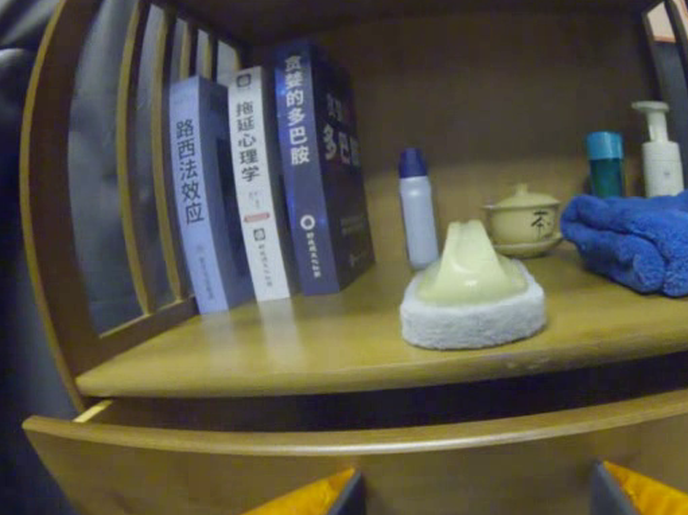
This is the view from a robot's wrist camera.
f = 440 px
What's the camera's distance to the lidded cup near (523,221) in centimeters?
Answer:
41.1
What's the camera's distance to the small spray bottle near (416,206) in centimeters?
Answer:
44.4
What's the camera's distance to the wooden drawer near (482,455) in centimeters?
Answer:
12.6
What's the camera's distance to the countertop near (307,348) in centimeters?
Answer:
24.5
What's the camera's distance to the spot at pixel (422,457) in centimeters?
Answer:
13.2
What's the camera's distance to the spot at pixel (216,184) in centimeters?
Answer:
40.5
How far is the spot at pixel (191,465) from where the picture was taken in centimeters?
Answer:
16.0
